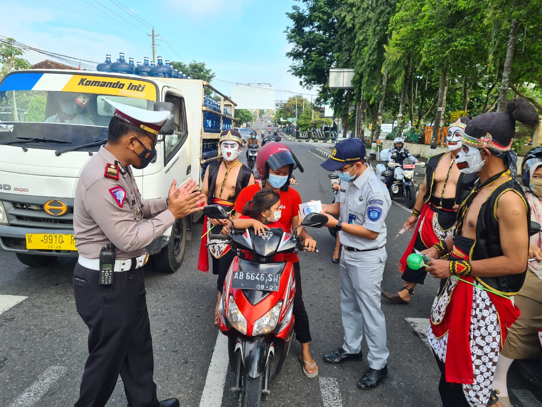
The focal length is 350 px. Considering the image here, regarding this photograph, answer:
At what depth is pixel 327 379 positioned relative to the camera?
2.77m

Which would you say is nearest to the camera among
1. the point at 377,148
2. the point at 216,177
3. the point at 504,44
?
the point at 216,177

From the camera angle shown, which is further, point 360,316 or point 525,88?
point 525,88

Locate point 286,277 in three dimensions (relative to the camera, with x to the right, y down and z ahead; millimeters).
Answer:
(106, 490, 2328)

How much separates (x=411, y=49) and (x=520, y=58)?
478cm

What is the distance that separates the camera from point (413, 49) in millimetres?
16062

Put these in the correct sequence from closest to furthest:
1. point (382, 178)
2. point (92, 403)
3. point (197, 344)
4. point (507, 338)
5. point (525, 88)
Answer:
1. point (92, 403)
2. point (507, 338)
3. point (197, 344)
4. point (382, 178)
5. point (525, 88)

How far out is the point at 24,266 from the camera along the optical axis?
4625 mm

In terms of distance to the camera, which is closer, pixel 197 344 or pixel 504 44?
pixel 197 344

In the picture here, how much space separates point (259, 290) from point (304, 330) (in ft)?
2.64

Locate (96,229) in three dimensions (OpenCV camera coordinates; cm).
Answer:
(-91, 14, 183)

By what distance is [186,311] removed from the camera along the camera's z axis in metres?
3.73

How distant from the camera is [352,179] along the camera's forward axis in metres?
2.64

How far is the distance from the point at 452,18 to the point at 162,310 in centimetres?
1404

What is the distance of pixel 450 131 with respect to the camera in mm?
3984

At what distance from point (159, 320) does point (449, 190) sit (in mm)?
3238

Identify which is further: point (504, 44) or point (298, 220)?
point (504, 44)

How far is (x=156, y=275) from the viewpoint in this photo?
15.1ft

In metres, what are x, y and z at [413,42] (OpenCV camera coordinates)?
(6.12, -6.92, 14.99)

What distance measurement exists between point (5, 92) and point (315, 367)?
471 centimetres

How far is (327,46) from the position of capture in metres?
30.2

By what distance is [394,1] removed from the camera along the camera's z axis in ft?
58.7

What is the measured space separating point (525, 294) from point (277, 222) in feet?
6.26
